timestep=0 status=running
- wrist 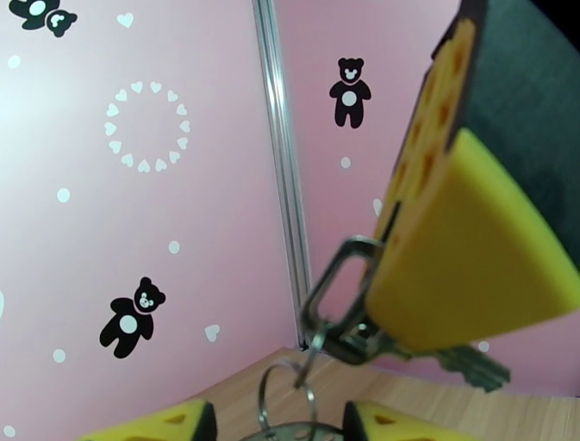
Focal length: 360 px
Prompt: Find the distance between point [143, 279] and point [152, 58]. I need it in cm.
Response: About 41.5 cm.

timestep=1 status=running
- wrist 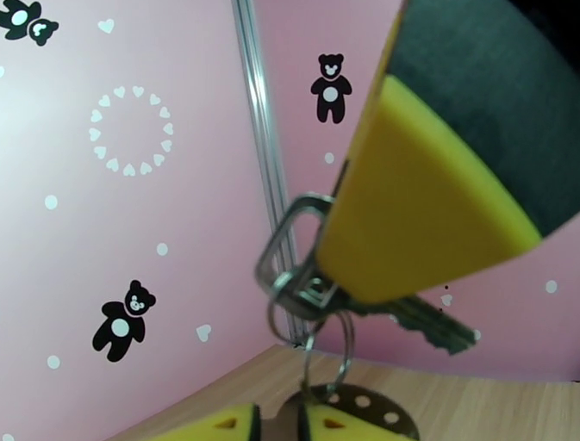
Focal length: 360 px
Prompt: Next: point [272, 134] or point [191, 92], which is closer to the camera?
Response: Point [191, 92].

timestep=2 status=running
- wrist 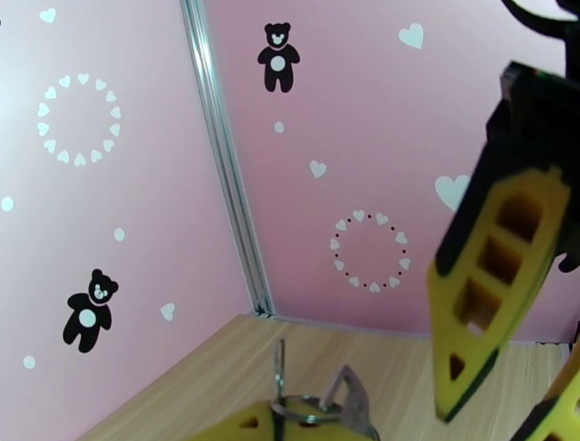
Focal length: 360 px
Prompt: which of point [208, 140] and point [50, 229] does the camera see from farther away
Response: Point [208, 140].

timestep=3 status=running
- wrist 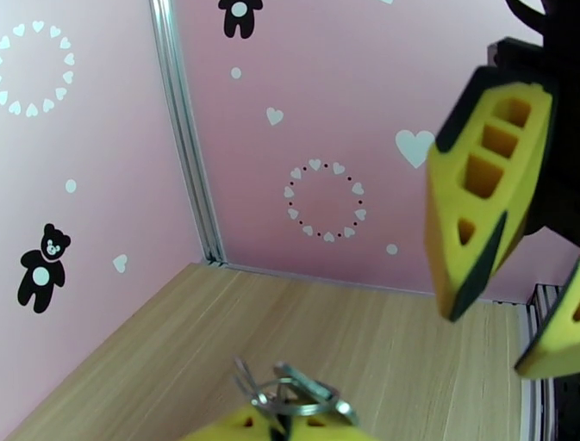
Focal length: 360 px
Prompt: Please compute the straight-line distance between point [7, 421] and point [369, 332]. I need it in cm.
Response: About 63.9 cm.

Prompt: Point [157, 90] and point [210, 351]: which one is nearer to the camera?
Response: Point [210, 351].

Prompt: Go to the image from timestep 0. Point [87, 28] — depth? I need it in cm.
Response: About 50.0 cm.

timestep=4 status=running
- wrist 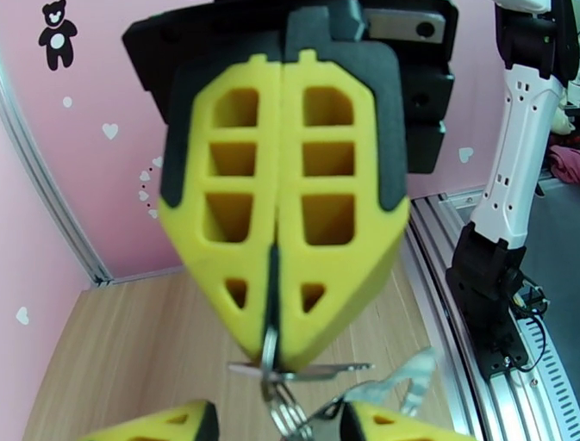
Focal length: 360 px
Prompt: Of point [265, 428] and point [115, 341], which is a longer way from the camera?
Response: Point [115, 341].

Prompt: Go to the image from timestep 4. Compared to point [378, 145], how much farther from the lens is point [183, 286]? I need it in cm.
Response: About 59.4 cm.

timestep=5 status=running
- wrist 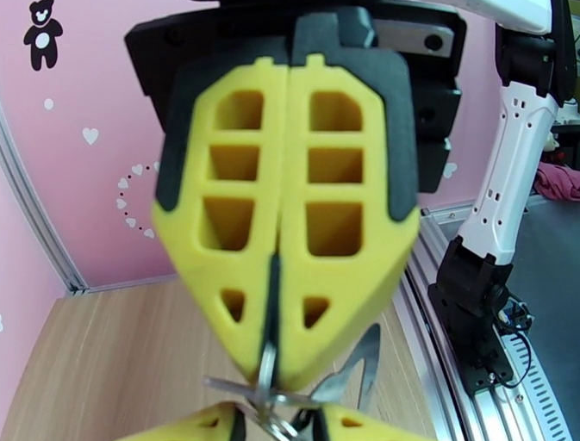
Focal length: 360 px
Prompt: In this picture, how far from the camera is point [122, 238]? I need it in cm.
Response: About 71.9 cm.

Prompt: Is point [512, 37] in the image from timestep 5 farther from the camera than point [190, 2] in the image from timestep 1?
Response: No.

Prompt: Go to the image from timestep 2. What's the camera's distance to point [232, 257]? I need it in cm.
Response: About 84.1 cm.

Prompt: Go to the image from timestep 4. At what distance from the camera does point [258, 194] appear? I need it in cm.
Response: About 7.2 cm.

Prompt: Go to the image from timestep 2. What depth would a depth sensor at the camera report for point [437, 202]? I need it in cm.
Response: About 59.4 cm.

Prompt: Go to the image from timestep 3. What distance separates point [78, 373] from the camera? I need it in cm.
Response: About 50.9 cm.

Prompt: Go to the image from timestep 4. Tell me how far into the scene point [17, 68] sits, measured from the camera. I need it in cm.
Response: About 52.7 cm.

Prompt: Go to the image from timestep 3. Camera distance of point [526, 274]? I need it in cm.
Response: About 56.8 cm.

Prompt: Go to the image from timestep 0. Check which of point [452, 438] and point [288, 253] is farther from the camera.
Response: Point [288, 253].

